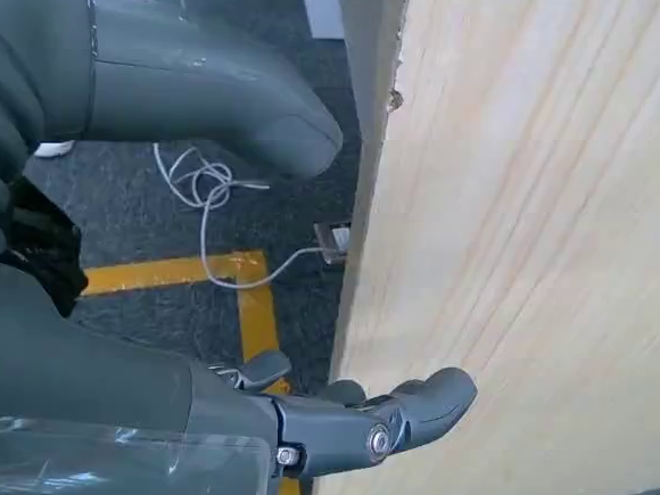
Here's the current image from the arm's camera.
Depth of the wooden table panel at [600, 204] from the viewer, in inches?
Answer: 7.3 inches
